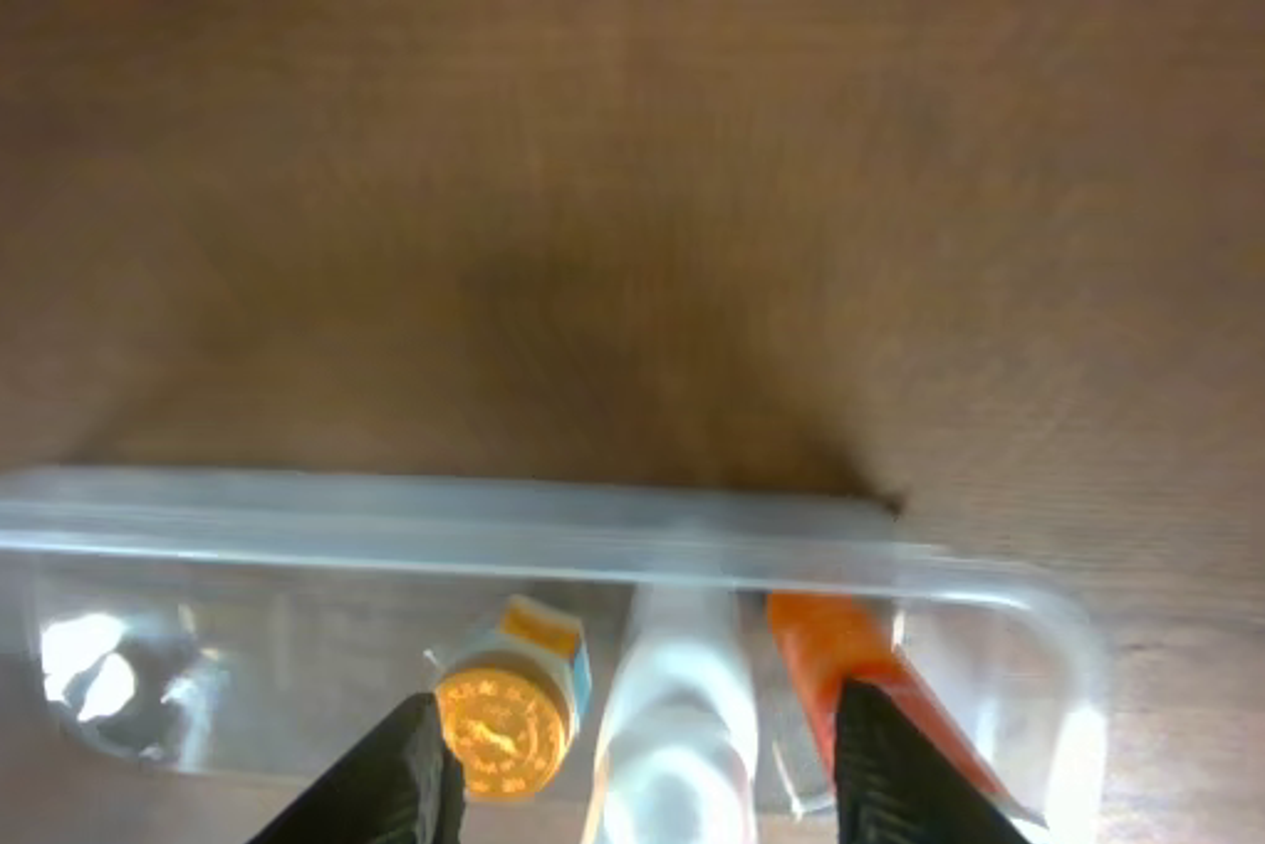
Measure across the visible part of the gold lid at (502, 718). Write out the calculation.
Physical size ≈ 3.6 cm
Edges: (494, 669), (516, 798)
Size in pixels = √((516 − 494)² + (798 − 669)²) = 131 px
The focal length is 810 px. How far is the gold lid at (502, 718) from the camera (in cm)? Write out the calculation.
Distance = focal length × physical size ÷ size in pixels = 810 × 3.6 ÷ 131 = 22.3 cm
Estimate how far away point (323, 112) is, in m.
0.246
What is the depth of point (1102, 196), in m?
0.227
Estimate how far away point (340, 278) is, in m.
0.254
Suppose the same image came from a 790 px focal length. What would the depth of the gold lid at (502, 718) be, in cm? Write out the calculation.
Distance = focal length × physical size ÷ size in pixels = 790 × 3.6 ÷ 131 = 21.7 cm
